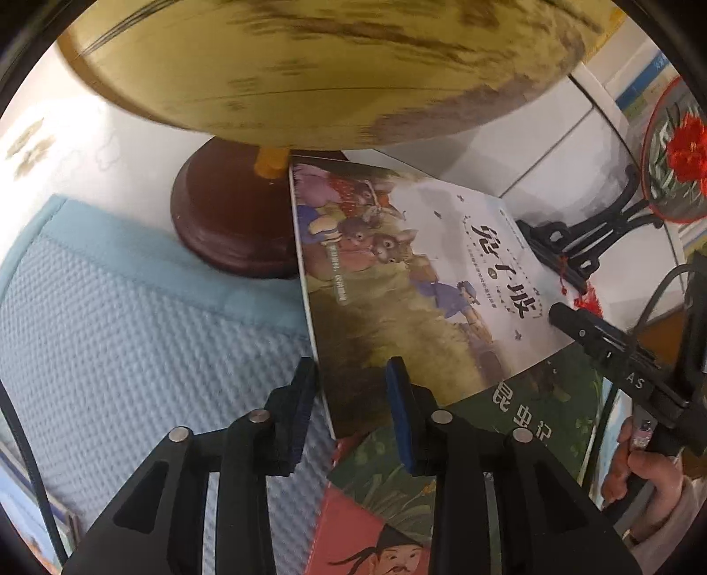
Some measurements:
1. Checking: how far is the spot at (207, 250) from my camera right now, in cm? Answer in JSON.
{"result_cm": 12.8}
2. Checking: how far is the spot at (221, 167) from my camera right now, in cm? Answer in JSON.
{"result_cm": 14.4}
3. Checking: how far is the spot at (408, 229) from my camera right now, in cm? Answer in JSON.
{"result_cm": 16.8}
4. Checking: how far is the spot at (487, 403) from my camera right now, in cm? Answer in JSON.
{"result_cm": 13.6}
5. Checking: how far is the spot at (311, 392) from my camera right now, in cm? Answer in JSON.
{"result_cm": 10.1}
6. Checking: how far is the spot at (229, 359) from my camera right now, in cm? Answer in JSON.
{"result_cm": 11.5}
